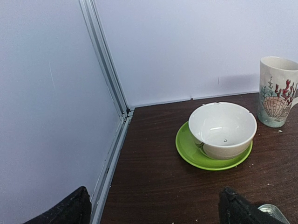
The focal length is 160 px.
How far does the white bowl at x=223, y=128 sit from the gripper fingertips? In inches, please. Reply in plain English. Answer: Measured from the fingertips, the white bowl at x=223, y=128 is 9.4in away.
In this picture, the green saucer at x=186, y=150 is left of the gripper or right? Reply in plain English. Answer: From the hand's current position, the green saucer at x=186, y=150 is to the right.
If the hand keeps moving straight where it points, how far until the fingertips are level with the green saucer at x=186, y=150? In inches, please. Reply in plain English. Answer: Measured along the approach axis, the fingertips are short of the green saucer at x=186, y=150 by 6.7in.
